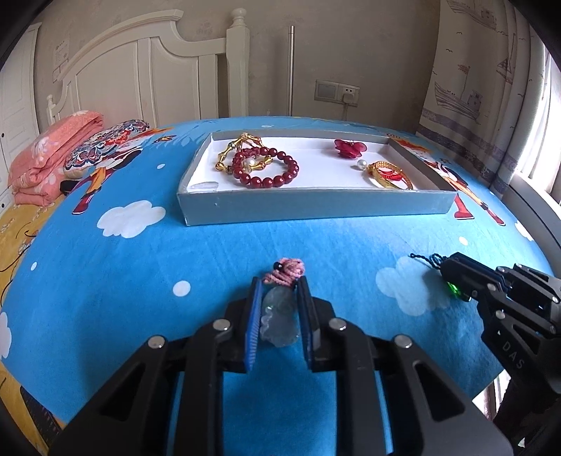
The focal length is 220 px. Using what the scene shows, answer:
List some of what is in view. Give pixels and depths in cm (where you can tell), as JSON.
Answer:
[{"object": "dark red bead bracelet", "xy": [268, 168]}, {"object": "pale green jade pendant", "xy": [278, 317], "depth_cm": 10.2}, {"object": "blue cartoon bedsheet", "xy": [210, 253], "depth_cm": 15.1}, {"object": "gold chain bracelet", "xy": [222, 156]}, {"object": "grey tray", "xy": [315, 207], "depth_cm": 17.2}]

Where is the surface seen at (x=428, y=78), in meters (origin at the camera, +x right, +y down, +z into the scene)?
(0.606, -0.624, 0.554)

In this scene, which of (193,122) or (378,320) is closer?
(378,320)

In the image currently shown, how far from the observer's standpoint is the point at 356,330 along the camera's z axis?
7.0 centimetres

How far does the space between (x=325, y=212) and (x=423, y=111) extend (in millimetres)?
646

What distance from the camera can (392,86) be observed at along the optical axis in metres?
0.624

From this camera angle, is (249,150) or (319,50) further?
(319,50)

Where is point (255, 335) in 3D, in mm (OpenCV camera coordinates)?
(-10, 41, 78)

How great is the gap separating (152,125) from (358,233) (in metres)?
1.014

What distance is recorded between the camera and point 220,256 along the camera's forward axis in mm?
149

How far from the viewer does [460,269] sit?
11.3 cm

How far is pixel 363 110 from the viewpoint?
0.717m

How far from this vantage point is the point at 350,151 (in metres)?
0.269

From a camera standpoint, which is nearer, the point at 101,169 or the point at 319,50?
the point at 101,169

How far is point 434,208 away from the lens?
191 millimetres

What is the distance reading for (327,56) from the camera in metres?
0.596

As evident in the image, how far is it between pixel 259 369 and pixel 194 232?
0.116 m

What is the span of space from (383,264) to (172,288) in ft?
0.493
